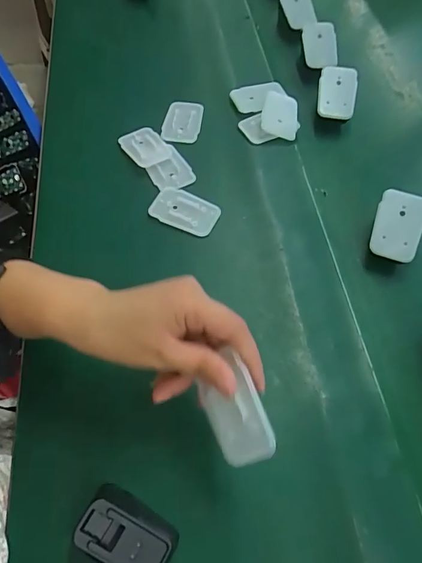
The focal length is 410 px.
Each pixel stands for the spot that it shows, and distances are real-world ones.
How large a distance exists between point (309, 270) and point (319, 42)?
0.325m

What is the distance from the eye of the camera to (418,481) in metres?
0.303

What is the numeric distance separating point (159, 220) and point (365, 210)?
22.1 centimetres

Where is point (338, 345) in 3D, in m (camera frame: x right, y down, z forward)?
(0.109, 0.055, 0.349)

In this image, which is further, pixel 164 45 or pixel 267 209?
pixel 164 45

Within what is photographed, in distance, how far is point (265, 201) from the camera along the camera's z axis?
42.4 centimetres

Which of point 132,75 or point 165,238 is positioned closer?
point 165,238

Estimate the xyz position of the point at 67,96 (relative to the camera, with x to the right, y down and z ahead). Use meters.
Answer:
(-0.340, -0.438, 0.963)

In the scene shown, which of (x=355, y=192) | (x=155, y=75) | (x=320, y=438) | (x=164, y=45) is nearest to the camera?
(x=320, y=438)

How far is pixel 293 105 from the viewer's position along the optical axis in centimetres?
47.1

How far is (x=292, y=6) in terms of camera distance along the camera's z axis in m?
0.539

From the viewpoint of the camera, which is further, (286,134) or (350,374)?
(286,134)

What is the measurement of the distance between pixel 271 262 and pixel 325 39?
1.057 ft

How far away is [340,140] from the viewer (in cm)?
48.1

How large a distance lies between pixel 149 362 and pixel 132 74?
78.5 centimetres

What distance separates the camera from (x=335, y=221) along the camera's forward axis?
1.426 ft

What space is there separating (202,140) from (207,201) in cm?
9.1

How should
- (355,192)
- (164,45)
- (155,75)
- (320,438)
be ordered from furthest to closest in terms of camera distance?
(155,75) > (164,45) > (355,192) > (320,438)

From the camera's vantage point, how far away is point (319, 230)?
1.315ft

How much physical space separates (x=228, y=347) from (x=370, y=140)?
34.5 centimetres

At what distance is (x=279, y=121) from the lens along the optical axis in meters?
0.467

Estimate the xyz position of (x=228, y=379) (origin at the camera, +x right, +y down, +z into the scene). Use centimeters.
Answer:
(1.0, 5.9, 24.6)

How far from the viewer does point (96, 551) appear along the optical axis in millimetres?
261
